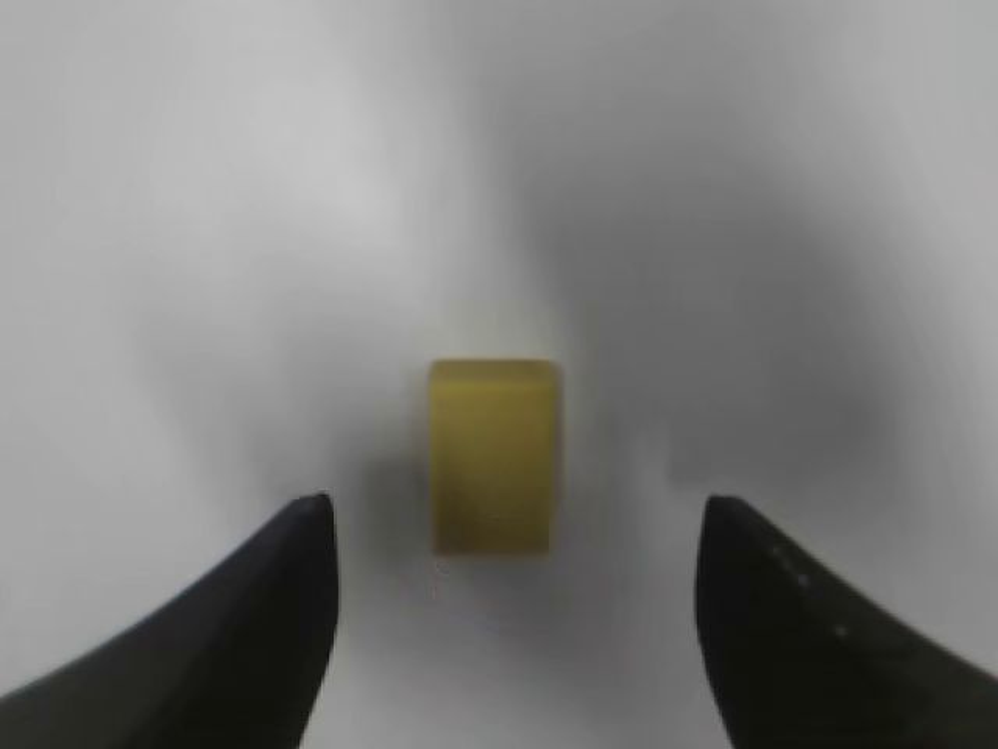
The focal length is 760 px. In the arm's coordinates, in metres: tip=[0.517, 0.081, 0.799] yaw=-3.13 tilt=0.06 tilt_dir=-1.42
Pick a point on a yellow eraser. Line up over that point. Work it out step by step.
Yellow eraser: at (495, 453)
Spot straight below the gripper: (515, 527)
Error right in the picture ≈ -0.004 m
Error up in the picture ≈ 0.014 m
Picture right, in the arm's axes = (cos(yaw), sin(yaw)) = (cos(-3.13), sin(-3.13)) = (-1.000, -0.012)
Picture up, in the arm's axes = (-sin(yaw), cos(yaw)) = (0.012, -1.000)
Move = error right × picture right + error up × picture up = -0.004 × (-1.000, -0.012) + 0.014 × (0.012, -1.000) = (0.004, -0.014) m
Target = tip + move = (0.517, 0.081) + (0.004, -0.014) = (0.521, 0.067) m
Distance to move = √(0.004² + (-0.014)²) = 0.015 m
Already lined up (within 0.02 m)? 0.015 < 0.02, so yes
